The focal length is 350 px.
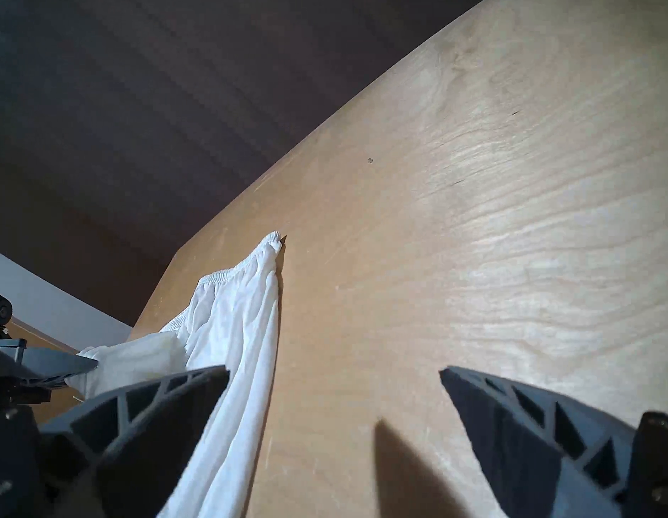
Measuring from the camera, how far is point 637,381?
0.267 feet

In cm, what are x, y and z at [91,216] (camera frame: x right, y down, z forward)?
(-155.8, -28.3, 209.2)

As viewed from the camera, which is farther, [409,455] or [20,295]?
[20,295]

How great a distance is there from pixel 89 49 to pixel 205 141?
0.538 meters

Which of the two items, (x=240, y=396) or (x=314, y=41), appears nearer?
(x=240, y=396)

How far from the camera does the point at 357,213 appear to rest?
258mm

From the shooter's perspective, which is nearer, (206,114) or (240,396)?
(240,396)

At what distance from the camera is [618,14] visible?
159 millimetres

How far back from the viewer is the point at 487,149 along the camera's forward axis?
18.7 cm

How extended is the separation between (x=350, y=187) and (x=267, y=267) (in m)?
0.100

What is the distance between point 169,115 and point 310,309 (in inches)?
52.51

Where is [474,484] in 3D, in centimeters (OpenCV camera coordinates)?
(4.5, 7.1, 10.0)

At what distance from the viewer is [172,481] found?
7.6 cm

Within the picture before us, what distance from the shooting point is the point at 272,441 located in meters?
0.184

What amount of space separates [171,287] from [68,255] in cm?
191.4

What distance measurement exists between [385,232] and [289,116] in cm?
105.8

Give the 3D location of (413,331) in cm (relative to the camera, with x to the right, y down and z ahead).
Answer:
(3.6, 3.3, 15.5)

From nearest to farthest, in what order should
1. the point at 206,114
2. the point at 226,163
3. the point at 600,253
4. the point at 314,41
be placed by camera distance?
the point at 600,253
the point at 314,41
the point at 206,114
the point at 226,163

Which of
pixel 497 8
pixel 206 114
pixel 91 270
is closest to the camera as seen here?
pixel 497 8

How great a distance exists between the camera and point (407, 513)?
109 millimetres

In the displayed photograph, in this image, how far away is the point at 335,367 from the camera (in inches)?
7.13

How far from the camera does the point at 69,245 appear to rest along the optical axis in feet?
6.682

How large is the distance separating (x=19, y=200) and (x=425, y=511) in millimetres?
2710
